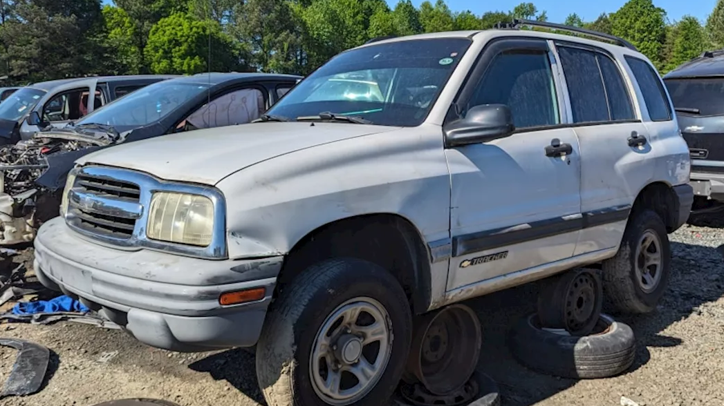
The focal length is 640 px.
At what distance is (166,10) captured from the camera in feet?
201

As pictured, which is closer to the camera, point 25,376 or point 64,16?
point 25,376

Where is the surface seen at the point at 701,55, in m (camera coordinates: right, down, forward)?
(4.80, -2.09, 8.86)

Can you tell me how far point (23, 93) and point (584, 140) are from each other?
9198 millimetres

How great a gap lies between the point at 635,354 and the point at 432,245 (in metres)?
1.80

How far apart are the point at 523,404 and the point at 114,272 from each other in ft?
7.23

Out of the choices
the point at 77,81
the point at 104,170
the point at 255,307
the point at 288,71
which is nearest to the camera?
the point at 255,307

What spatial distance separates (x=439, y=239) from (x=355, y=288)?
1.82 ft

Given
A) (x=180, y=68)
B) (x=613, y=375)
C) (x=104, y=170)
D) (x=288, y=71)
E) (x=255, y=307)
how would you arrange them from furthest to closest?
(x=288, y=71) > (x=180, y=68) > (x=613, y=375) > (x=104, y=170) > (x=255, y=307)

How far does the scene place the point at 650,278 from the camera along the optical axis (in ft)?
15.6

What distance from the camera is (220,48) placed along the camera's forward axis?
4276 cm

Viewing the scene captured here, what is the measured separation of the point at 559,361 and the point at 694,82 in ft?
17.4

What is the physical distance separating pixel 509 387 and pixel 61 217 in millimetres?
2636

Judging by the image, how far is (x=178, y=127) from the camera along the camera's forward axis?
18.9 ft

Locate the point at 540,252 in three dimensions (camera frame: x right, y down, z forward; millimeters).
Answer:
(1036, 287, 3663)

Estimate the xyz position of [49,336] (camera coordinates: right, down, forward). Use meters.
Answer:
(-2.12, 0.91, 4.42)

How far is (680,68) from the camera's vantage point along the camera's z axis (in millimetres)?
8136

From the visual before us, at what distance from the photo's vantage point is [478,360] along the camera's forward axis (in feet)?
11.7

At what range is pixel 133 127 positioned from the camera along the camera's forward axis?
5.79 metres

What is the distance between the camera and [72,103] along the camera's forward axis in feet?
28.6

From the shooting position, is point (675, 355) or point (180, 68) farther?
point (180, 68)

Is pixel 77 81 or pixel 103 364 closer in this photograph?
pixel 103 364

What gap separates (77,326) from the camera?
460 centimetres
